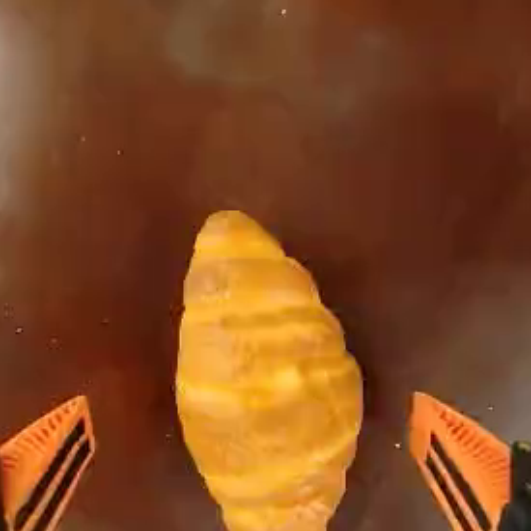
Measure the width of the golden croissant from the image. Measure in metres. Roughly is fine.
Answer:
Approximately 0.06 m.
Can you tell how far the golden croissant is from the camera in metres? Roughly is fine.
Answer:
Approximately 0.15 m.
Need to know how long the golden croissant is before moving on. Measure in metres. Roughly is fine.
Answer:
Approximately 0.11 m.
